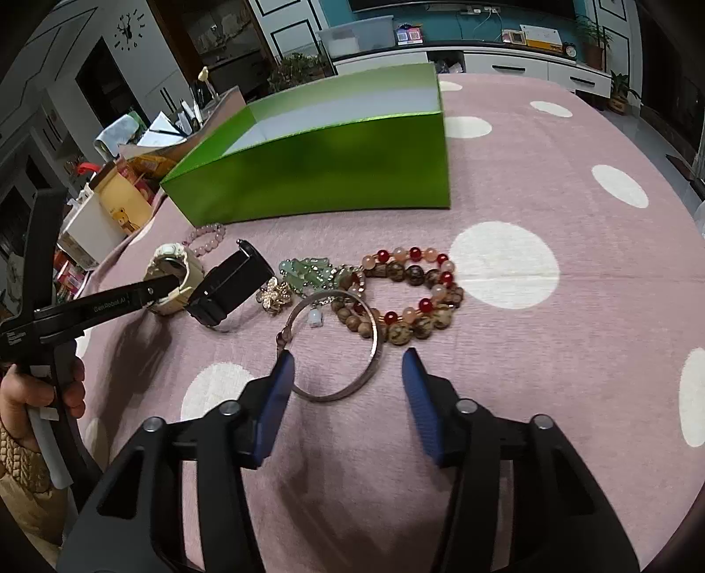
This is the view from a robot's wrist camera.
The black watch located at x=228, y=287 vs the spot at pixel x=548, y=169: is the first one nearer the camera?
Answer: Yes.
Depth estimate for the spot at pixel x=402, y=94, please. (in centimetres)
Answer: It's 27.5 cm away.
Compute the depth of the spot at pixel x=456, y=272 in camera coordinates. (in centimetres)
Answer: 15.2 cm from the camera.
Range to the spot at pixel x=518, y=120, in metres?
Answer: I'd estimate 0.242 m.
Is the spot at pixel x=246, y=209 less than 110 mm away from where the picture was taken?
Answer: No.
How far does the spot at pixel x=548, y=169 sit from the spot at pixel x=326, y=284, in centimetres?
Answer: I'd say 22.3 cm.
